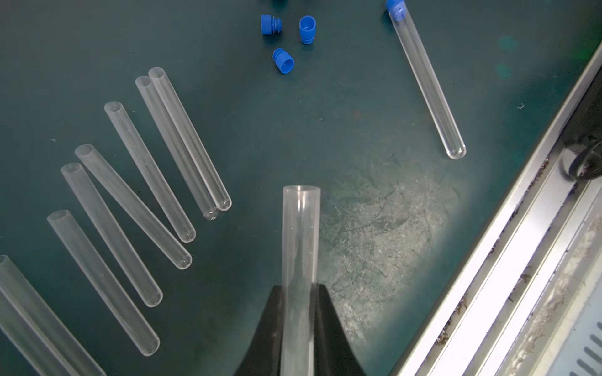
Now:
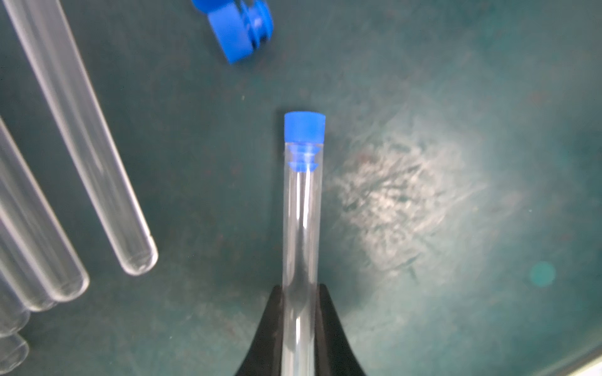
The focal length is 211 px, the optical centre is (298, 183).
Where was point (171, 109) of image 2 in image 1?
[272, 112]
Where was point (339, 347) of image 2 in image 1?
on the gripper
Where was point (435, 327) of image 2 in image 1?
[419, 189]
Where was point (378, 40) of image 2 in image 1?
[351, 71]
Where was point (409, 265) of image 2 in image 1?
[394, 158]
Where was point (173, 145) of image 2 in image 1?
[274, 127]
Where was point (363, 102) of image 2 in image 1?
[351, 93]
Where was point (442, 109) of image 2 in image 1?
[384, 89]
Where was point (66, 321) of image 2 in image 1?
[218, 234]
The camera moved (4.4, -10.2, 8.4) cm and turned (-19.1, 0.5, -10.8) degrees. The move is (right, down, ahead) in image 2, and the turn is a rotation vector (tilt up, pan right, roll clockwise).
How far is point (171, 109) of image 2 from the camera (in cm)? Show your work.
In image 1: (272, 112)
Lens distortion: small
With the camera's turn undone = (272, 112) rotated by (19.1, -0.5, 10.8) degrees = (289, 15)
Shift in x = 289 - 171 = 118 px
Pixels from centre = 289 - 298 = -9 px
Depth = (focal length · move right - pixels from centre · move ahead) / shift = (211 · 4.4 - (-9) · 8.4) / 118 = (928.4 - (-75.6)) / 118 = 1004 / 118 = 8.5 cm
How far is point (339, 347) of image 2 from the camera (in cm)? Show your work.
In image 1: it moves with the camera, so can't triangulate
Depth by eye ≈ 6.3 cm
